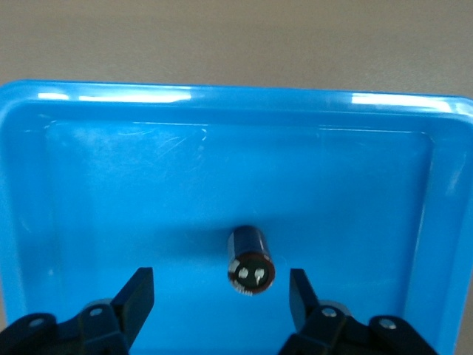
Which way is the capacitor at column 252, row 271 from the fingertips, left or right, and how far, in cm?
1.9 to the right
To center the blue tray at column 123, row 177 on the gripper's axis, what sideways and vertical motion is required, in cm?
7.5 to the left, 6.0 up
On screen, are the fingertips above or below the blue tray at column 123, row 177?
below
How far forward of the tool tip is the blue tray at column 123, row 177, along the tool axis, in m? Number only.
0.052
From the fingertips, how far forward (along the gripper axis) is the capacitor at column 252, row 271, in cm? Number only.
1.2
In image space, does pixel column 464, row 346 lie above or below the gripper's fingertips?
below
